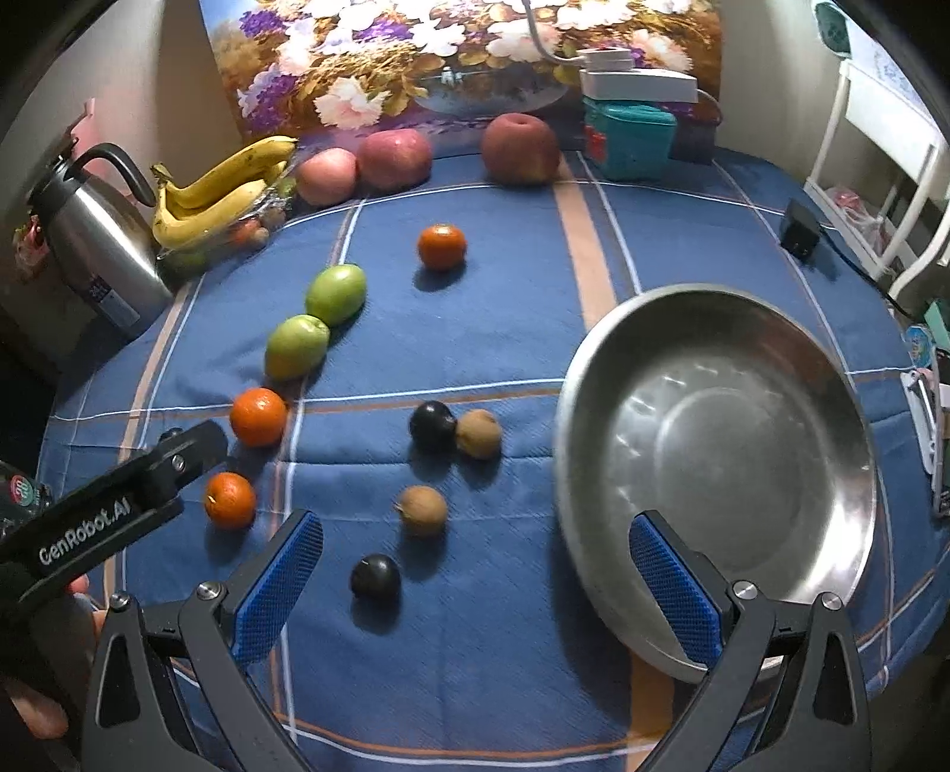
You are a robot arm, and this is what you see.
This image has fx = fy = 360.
Compared with the spot now at the image centre, does the teal box at (x=628, y=138) slip out of the picture later or earlier when the camera turns right? Answer: Later
Panning which way, left or right, would bring the teal box at (x=628, y=138) through the centre of the view before it exits? Answer: Right
